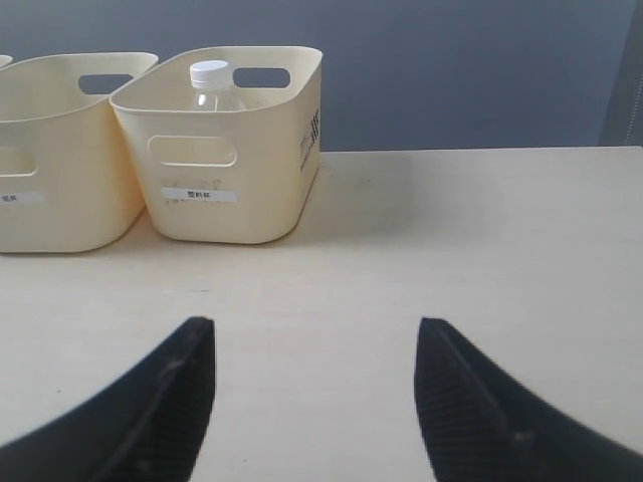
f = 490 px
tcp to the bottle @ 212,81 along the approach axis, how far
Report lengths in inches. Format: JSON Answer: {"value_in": 15.5}
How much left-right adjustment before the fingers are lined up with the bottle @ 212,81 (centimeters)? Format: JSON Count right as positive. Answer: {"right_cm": -9.8}
